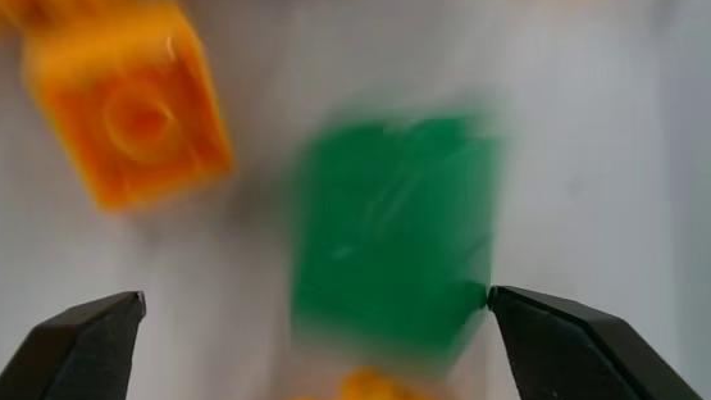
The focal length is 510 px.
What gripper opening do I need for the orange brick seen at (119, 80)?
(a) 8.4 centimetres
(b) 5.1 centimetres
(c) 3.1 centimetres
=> c
